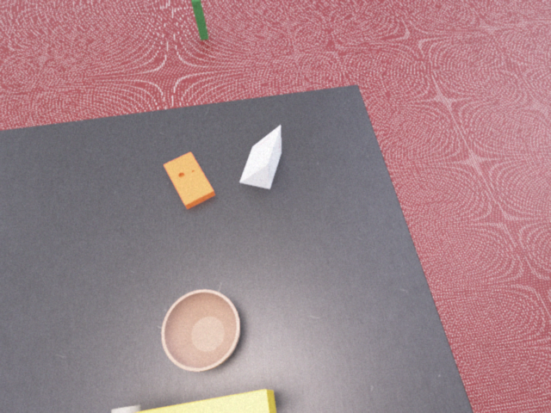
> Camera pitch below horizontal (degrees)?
62
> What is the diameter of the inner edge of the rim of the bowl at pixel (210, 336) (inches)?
4
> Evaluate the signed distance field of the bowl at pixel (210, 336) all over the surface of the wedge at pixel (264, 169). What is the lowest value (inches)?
8
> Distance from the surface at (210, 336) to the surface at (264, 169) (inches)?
10
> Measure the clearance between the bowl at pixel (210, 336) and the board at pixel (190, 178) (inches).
6
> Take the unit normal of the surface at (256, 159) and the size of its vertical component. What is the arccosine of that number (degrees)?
54
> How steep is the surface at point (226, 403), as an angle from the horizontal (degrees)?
0
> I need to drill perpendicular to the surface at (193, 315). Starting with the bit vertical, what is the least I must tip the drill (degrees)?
43
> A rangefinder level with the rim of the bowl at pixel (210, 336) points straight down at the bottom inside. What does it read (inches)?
2
